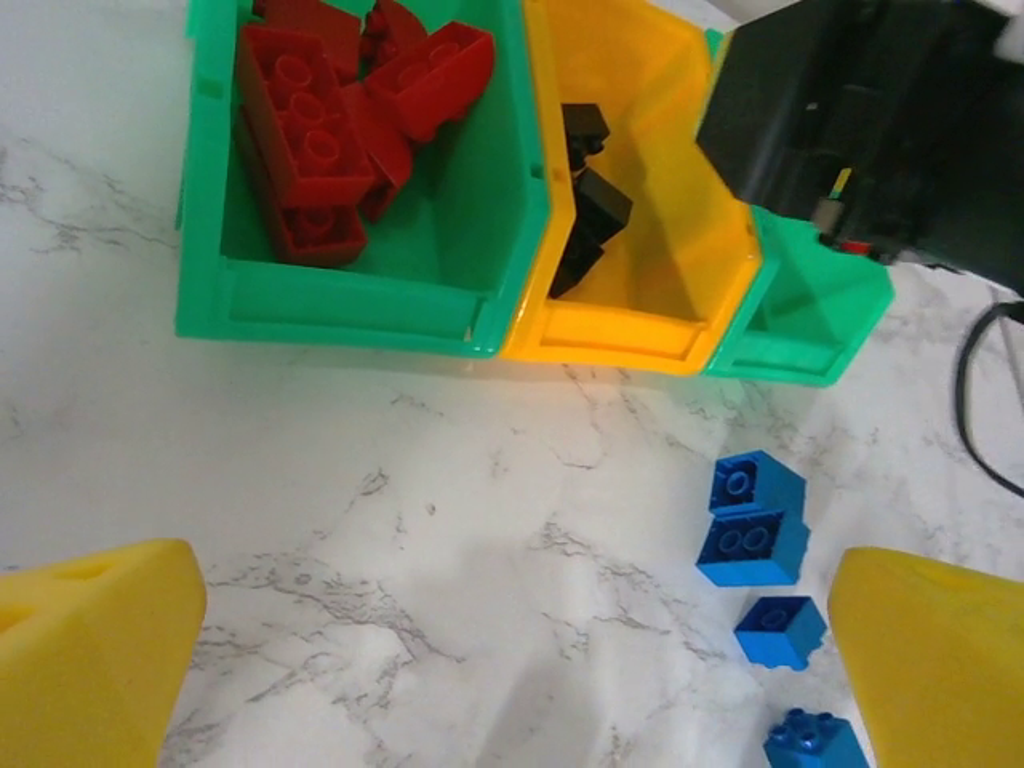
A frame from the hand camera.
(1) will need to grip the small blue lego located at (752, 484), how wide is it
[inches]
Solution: 1.3 inches
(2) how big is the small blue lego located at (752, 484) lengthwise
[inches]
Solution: 1.9 inches
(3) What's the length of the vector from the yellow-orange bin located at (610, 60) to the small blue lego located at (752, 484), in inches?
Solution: 9.4 inches
